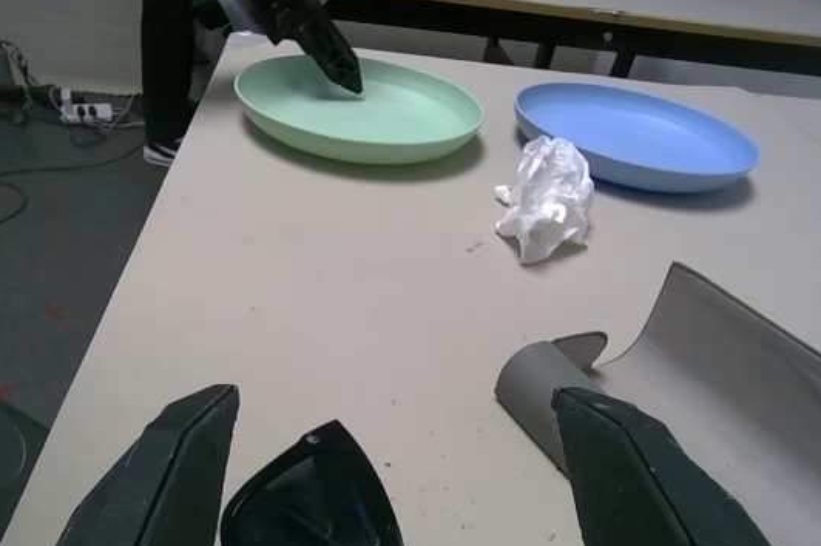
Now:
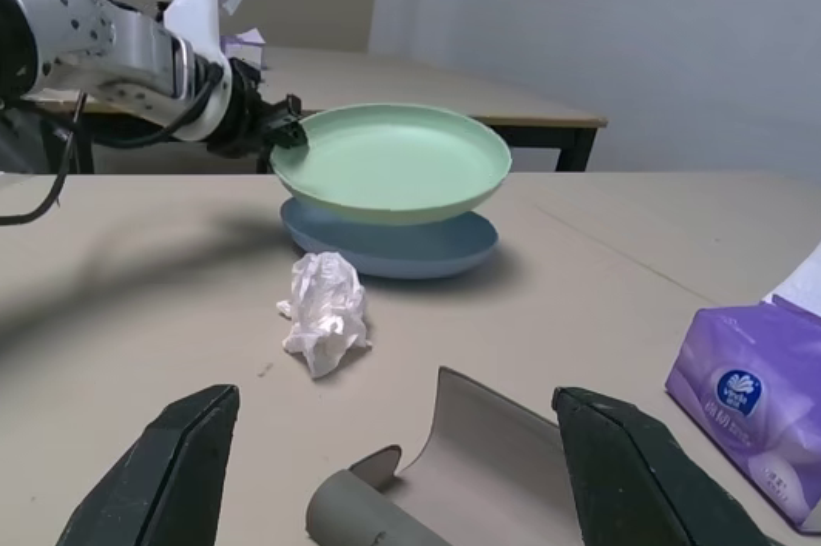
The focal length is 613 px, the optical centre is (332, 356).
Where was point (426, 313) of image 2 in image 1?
[656, 225]
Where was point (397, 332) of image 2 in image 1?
[617, 233]
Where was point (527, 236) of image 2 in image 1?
[798, 165]
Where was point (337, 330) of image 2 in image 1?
[557, 218]
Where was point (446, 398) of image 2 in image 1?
[671, 298]
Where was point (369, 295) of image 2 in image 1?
[596, 193]
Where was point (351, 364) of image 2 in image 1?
[562, 258]
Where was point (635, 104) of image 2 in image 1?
out of view
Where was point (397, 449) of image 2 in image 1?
[603, 337]
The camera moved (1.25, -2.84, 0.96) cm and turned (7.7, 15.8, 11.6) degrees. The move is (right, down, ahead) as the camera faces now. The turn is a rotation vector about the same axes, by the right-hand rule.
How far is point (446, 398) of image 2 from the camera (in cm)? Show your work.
Match in image 1: (671, 298)
Lens distortion: small
Corrected for the turn = (671, 298) rotated by (-7.7, -15.8, -11.6) degrees = (466, 338)
Parallax in y = 338 − 398 = -60 px
Pixels from centre = 338 − 356 = -18 px
Depth = (focal length × move down − pixels from centre × move ahead) / parallax = (613 × (-2.84) − (-18) × 0.96) / (-60) = (-1740.92 − (-17.28)) / (-60) = -1723.64 / (-60) = 28.7 cm
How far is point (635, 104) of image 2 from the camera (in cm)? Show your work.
Match in image 1: out of view, so can't triangulate
Depth ≈ 172.7 cm
